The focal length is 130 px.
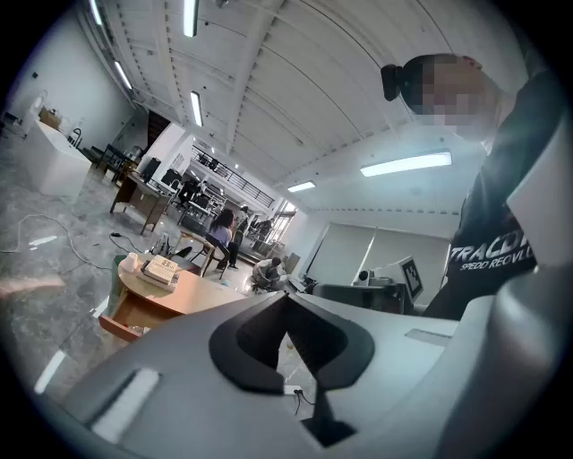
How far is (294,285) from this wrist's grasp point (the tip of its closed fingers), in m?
4.562

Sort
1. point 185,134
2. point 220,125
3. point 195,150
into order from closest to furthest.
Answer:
point 220,125 → point 185,134 → point 195,150

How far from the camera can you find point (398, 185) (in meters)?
1.948

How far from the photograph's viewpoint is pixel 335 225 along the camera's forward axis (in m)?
4.412

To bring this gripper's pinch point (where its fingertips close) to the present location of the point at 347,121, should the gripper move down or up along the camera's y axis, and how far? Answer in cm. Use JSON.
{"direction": "up", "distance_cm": 152.6}

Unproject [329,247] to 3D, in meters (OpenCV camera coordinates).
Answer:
(1.383, 0.636, 4.193)

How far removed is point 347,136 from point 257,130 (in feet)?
6.321

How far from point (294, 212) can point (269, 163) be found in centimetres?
241.6

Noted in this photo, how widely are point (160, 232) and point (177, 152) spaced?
9.641ft

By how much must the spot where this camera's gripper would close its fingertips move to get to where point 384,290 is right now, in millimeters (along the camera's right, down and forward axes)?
(128, 32, 42)

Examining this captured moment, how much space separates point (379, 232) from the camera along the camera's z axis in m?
3.074

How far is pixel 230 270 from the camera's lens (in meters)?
2.812

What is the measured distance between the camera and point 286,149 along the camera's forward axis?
9.099 feet

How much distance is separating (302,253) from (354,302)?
479.8 centimetres

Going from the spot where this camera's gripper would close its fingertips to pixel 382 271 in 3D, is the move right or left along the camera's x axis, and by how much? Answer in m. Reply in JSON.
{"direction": "right", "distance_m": 0.153}

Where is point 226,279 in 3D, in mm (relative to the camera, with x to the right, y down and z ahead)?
(-1091, 937, 2268)

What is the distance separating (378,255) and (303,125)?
3.183 m

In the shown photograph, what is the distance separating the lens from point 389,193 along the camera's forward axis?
2.260 m

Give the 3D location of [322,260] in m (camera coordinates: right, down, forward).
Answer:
(1.170, 1.028, 4.141)

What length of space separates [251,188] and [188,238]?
4452mm

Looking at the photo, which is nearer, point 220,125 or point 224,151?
point 220,125

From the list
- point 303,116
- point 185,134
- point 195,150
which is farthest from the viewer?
point 195,150

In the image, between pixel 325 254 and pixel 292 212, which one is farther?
pixel 292 212

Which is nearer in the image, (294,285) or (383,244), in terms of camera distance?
(383,244)

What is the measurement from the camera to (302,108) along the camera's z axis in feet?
5.363

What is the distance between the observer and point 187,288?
788 millimetres

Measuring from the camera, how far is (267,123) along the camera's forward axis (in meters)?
2.229
